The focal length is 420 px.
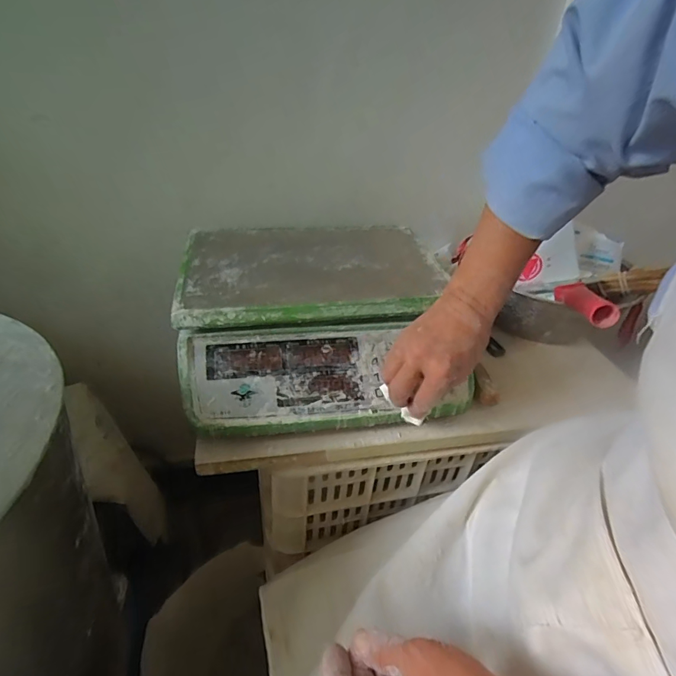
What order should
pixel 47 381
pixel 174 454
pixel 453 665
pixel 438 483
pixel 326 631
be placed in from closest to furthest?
1. pixel 453 665
2. pixel 47 381
3. pixel 326 631
4. pixel 438 483
5. pixel 174 454

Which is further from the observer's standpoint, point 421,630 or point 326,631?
point 326,631

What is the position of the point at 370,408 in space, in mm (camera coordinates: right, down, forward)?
(34, 74, 438)

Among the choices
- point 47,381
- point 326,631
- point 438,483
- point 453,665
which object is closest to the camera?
point 453,665

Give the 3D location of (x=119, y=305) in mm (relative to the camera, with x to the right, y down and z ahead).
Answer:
(-381, -56, 734)

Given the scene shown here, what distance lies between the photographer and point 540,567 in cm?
29.3

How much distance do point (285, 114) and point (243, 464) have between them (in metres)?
0.463

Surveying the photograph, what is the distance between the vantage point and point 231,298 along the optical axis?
45.1 centimetres

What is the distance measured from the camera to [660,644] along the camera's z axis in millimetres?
223

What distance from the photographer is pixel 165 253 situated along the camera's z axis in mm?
703

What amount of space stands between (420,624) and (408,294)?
321 millimetres

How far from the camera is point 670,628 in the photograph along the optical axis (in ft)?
0.658

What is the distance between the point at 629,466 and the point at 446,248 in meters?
0.510

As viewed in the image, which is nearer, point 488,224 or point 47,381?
point 47,381

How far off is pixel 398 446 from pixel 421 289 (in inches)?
7.05

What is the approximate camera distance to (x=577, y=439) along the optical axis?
1.288ft

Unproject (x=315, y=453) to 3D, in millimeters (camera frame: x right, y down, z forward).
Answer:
(-23, 119, 434)

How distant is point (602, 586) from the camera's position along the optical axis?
0.833 ft

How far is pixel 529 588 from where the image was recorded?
0.937 feet

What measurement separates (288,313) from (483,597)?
31.0cm

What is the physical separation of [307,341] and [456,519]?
229 mm

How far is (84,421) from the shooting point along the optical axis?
644 millimetres

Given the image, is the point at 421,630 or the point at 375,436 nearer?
the point at 421,630
